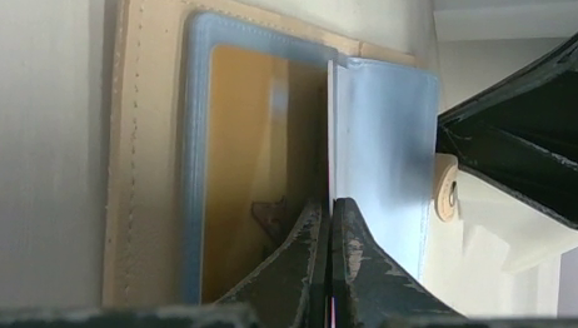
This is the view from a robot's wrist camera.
Along the camera's viewing axis, pixel (202, 90) is 12.3 cm out.
The estimated depth of pixel (223, 251) from the camera is 13.2 cm.
Pixel (463, 29) is at a depth of 23.4 cm.
